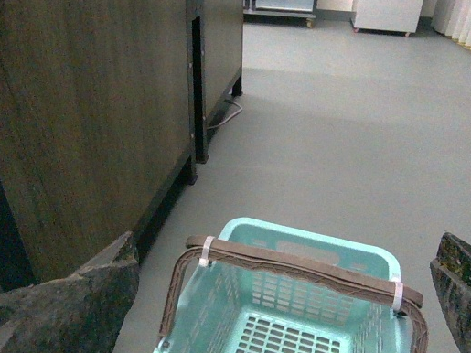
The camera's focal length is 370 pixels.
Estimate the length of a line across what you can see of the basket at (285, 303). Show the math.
Real size ≈ 27.4 cm
Edges: (167, 299), (422, 299)
Size in pixels = 422 − 167 = 255 px
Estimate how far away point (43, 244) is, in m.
0.414
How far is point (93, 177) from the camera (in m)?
0.517
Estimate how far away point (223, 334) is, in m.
0.608
